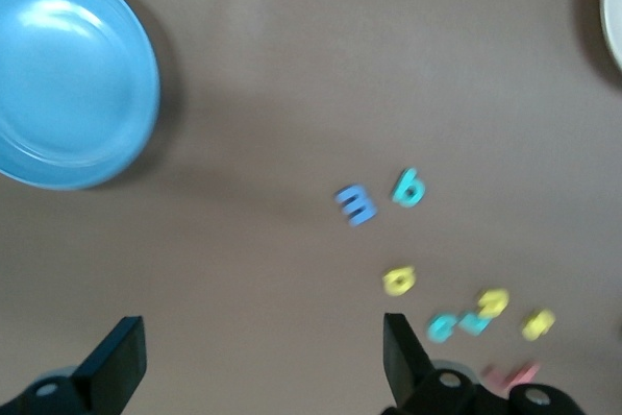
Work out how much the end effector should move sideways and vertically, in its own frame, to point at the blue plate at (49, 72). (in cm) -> left by 21.1 and up by 13.2
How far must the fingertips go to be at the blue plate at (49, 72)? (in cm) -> 32.8
